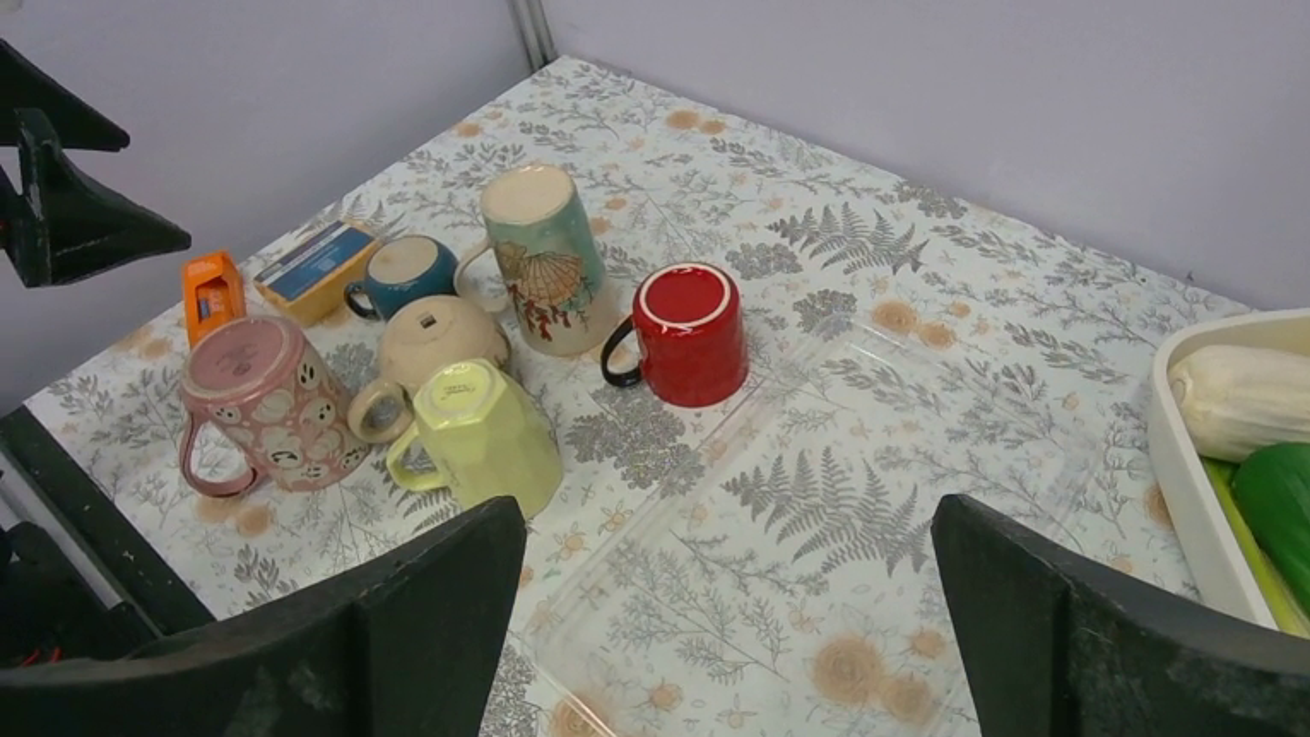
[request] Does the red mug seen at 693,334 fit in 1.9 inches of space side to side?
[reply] No
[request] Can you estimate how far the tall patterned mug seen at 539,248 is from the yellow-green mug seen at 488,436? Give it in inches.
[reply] Best guess: 6.4 inches.
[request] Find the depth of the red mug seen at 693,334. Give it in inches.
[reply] Close to 21.5 inches.
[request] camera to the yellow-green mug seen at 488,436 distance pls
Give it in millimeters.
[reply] Around 486 millimeters.
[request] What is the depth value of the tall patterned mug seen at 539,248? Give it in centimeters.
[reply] Its depth is about 56.5 centimeters.
